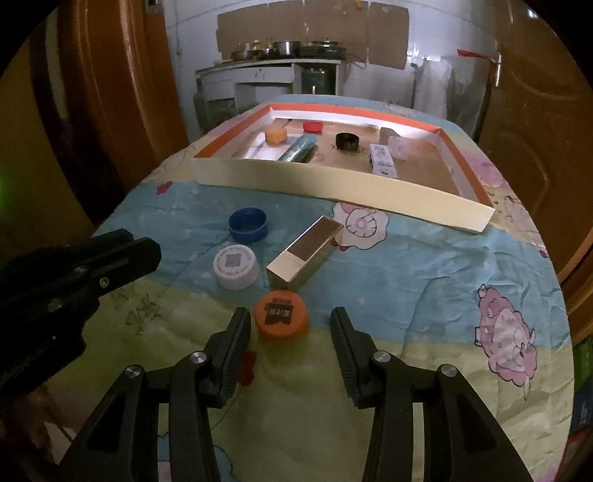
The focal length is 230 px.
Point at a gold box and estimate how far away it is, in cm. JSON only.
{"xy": [305, 252], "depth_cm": 14.0}
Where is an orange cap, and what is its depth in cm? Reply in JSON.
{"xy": [281, 314], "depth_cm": 11.8}
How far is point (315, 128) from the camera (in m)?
0.294
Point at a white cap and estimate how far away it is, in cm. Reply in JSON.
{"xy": [236, 266], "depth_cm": 14.1}
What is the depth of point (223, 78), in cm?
139.2
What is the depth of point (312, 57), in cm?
113.9
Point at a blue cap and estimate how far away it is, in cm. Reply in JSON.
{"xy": [247, 223], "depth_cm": 17.2}
